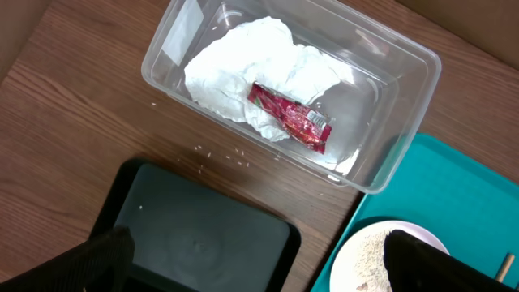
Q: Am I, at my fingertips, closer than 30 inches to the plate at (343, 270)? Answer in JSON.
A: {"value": true}
